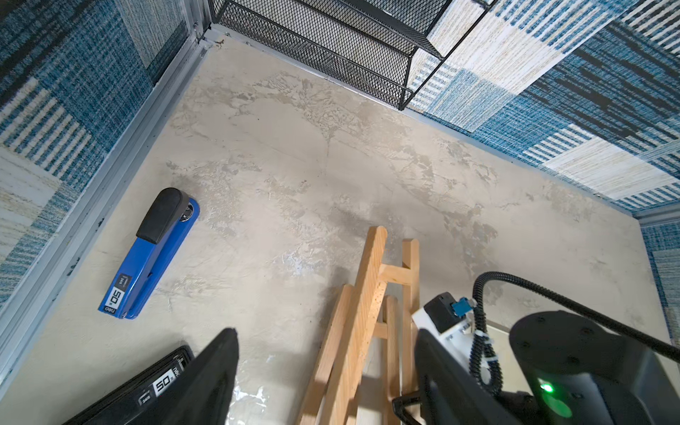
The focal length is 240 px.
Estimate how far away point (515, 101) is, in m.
0.484
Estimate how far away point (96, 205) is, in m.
0.329
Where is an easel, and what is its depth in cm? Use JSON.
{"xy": [352, 326], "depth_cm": 24.2}
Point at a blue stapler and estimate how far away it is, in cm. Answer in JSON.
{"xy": [171, 217], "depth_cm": 28.1}
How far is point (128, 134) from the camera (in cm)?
38.7
